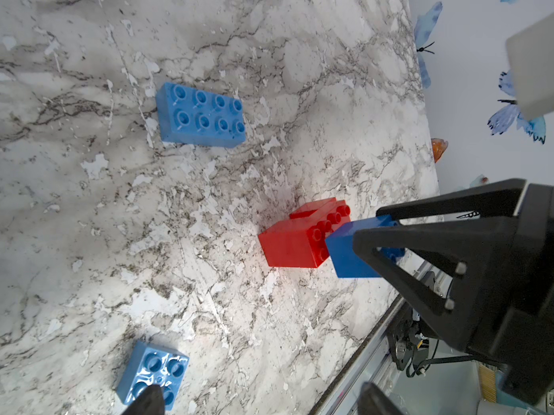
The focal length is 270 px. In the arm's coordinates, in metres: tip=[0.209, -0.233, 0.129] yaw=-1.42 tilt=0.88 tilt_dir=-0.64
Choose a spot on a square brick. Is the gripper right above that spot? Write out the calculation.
Square brick: at (153, 370)
Spot straight below the gripper: (144, 335)
Offset right in the image ~ -0.001 m
Offset up in the image ~ -0.017 m
Image right, in the arm's axes = (cos(yaw), sin(yaw)) = (cos(-1.42), sin(-1.42)) = (0.150, -0.989)
Image up, in the arm's axes = (-sin(yaw), cos(yaw)) = (0.989, 0.150)
Move = offset right * image right + offset up * image up = -0.001 * (0.150, -0.989) + (-0.017) * (0.989, 0.150) = (-0.017, -0.002) m
New position = tip + move = (0.209, -0.233) + (-0.017, -0.002) = (0.192, -0.235) m
Length of the move = sqrt((-0.017)**2 + (-0.002)**2) = 0.017 m
Lined up (within 0.02 m)? 0.017 < 0.02, so yes
